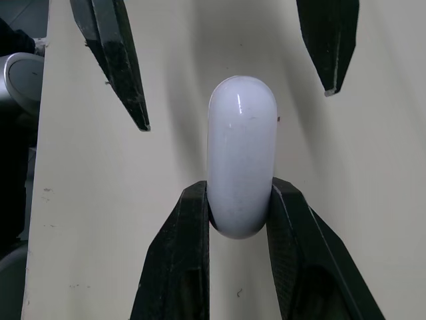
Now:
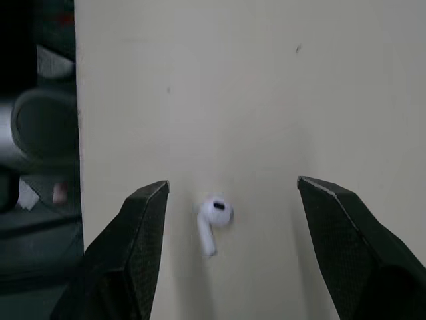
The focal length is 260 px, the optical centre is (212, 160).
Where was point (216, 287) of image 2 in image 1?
out of view
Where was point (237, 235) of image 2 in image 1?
out of view
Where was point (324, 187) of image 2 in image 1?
on the gripper
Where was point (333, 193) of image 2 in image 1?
on the gripper
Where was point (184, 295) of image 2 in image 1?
out of view
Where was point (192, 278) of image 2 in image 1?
out of view
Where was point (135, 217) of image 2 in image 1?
on the gripper
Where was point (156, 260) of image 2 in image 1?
on the gripper
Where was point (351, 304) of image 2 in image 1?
on the gripper
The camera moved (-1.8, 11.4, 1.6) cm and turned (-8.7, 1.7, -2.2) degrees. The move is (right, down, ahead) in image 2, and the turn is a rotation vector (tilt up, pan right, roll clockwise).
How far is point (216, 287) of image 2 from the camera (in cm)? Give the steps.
In image 1: out of view, so can't triangulate
Estimated depth ≈ 14.2 cm
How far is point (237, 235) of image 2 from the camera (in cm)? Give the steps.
In image 1: out of view, so can't triangulate
Estimated depth ≈ 14.3 cm
